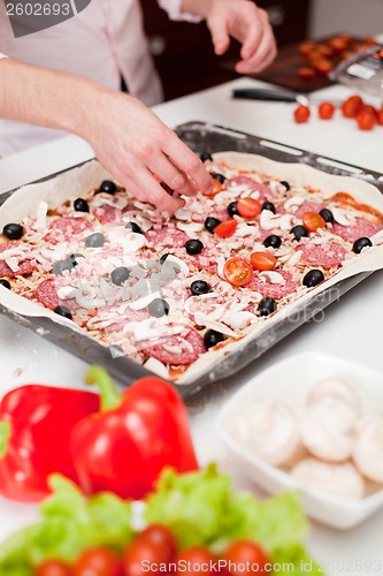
Q: checking depth order, the salami slice at (x=177, y=349) or the red bell pepper at (x=131, y=437) nearer the camera? Use a full sentence.
A: Comparing the salami slice at (x=177, y=349) and the red bell pepper at (x=131, y=437), the smaller distance from the camera belongs to the red bell pepper.
Q: Width across the red bell pepper at (x=131, y=437), please. (in inches) Use a full sentence.
A: The width across the red bell pepper at (x=131, y=437) works out to 3.6 in.
